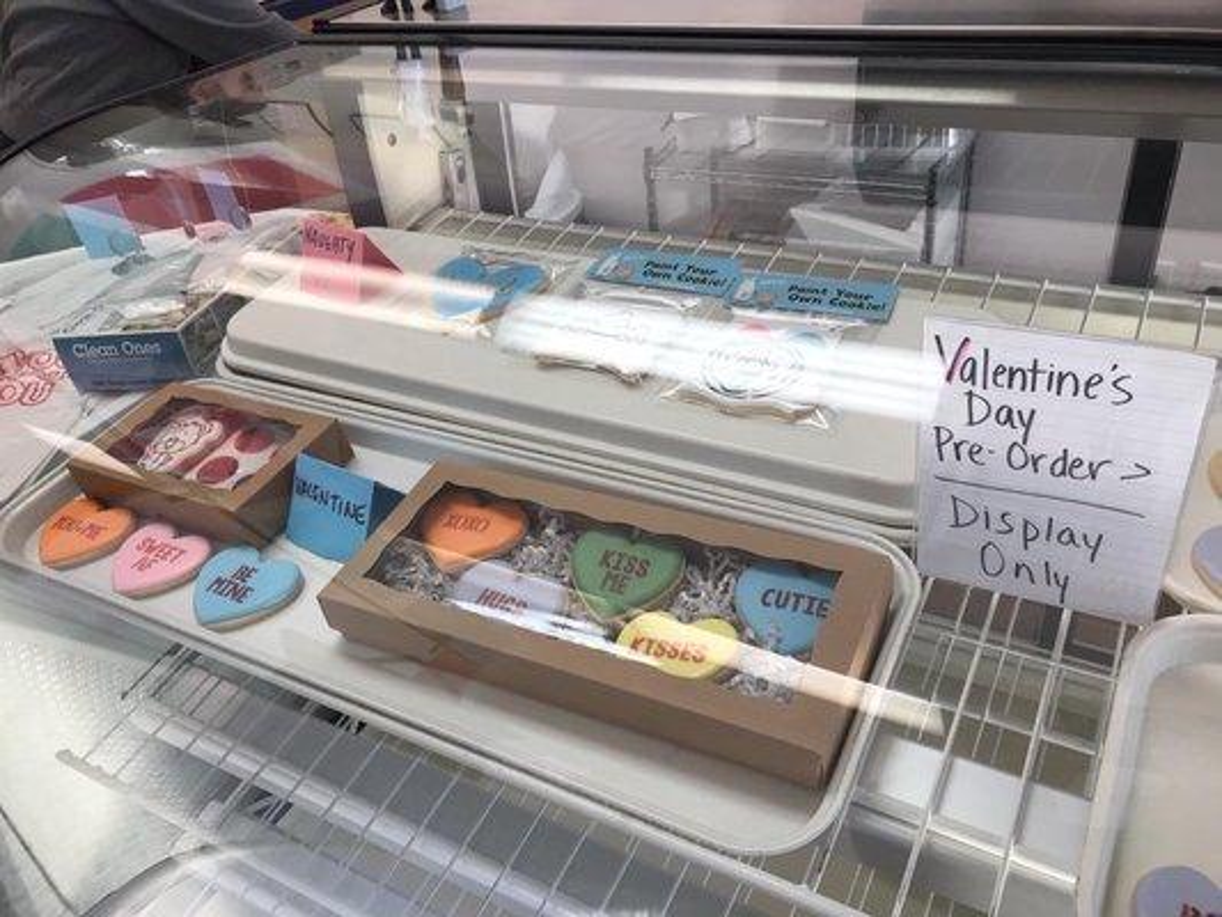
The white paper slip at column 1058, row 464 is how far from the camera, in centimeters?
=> 78.8
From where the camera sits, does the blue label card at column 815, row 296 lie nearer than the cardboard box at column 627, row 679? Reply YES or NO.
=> NO
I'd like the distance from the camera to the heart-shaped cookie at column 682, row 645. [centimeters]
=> 85.0
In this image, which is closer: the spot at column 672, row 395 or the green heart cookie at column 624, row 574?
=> green heart cookie at column 624, row 574
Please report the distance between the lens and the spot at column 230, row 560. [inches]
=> 39.5
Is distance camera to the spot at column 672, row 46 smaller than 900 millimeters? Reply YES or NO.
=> NO
